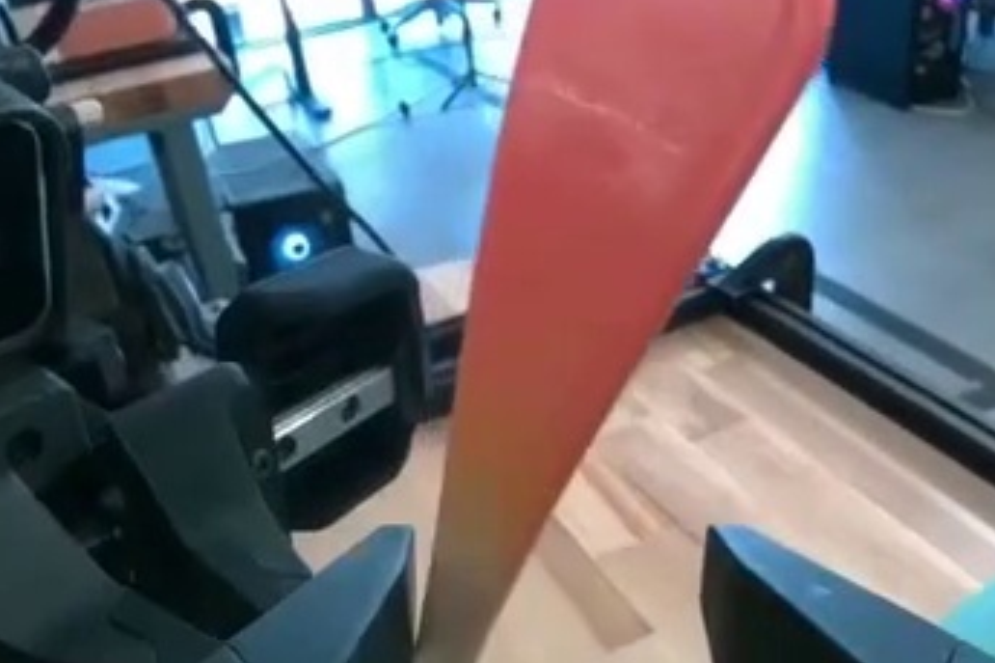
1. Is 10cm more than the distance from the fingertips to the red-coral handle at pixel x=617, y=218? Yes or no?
yes
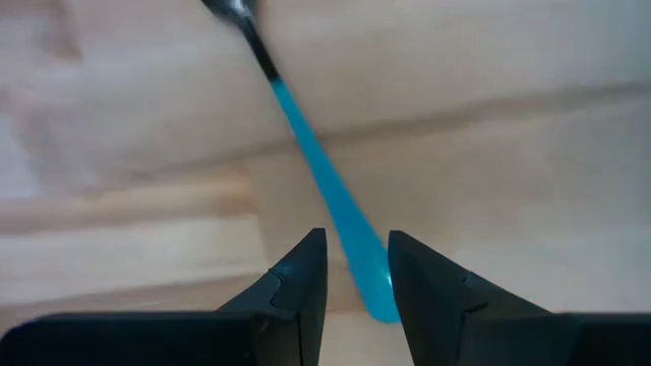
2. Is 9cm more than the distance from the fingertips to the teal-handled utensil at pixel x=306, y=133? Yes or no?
yes
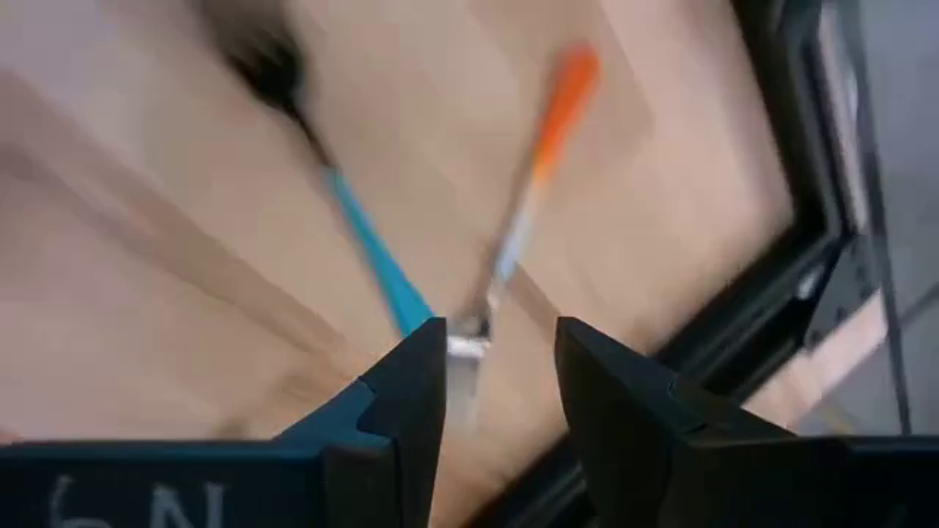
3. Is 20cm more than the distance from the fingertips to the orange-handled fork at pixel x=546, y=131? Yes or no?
yes
